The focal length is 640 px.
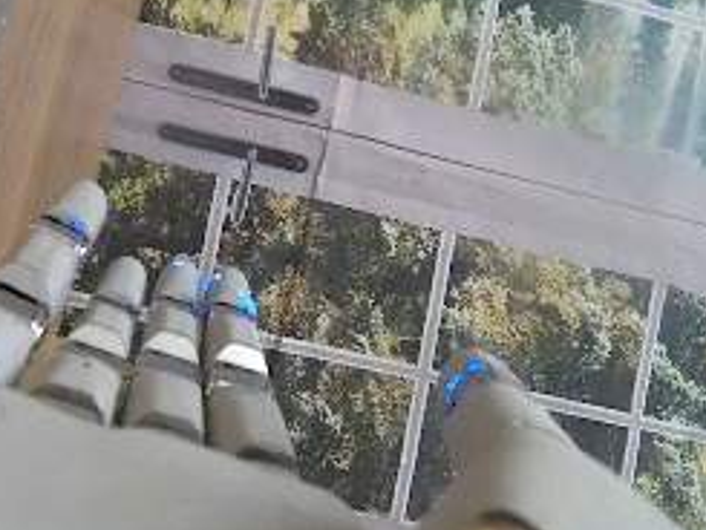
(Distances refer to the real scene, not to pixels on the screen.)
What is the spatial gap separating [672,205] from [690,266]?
0.170 ft

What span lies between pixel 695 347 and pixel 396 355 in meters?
0.271

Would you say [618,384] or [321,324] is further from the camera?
[618,384]

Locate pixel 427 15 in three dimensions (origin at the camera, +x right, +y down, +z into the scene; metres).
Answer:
(0.059, -0.196, 0.566)

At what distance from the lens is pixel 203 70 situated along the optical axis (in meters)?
0.519

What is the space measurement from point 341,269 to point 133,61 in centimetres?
23.1

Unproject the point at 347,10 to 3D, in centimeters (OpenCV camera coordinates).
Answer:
(-0.9, -19.8, 55.0)

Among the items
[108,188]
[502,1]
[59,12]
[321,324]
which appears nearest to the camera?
[59,12]

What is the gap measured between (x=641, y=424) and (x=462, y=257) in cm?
21.1

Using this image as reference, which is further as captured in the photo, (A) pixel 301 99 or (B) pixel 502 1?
(B) pixel 502 1

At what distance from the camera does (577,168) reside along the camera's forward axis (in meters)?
0.592

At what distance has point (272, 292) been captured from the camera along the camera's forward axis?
0.527m

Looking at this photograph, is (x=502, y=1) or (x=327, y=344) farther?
(x=502, y=1)

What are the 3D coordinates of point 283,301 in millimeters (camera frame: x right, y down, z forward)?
(-60, 27, 529)

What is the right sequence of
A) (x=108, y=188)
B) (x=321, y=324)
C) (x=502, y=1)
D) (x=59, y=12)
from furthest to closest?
(x=502, y=1)
(x=321, y=324)
(x=108, y=188)
(x=59, y=12)

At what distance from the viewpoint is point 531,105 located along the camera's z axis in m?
0.584

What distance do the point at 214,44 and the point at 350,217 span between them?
172 mm

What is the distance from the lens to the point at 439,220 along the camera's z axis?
0.563 m

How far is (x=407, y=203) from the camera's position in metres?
0.557

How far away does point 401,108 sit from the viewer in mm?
558

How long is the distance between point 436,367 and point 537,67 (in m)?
0.254

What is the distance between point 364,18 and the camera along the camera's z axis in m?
0.554

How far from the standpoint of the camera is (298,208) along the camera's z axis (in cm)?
53.5
